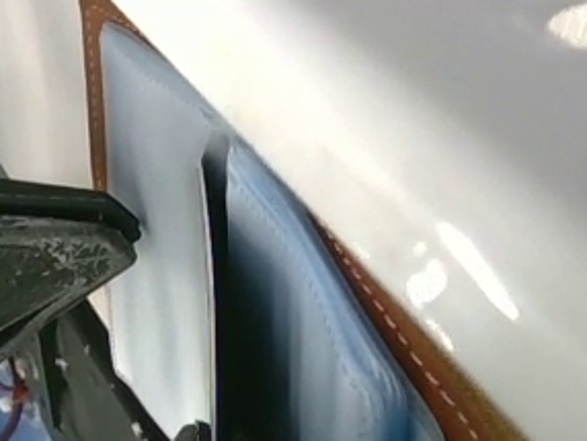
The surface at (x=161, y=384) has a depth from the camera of 21 cm.
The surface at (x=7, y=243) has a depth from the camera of 17 cm.
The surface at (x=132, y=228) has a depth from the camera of 18 cm.
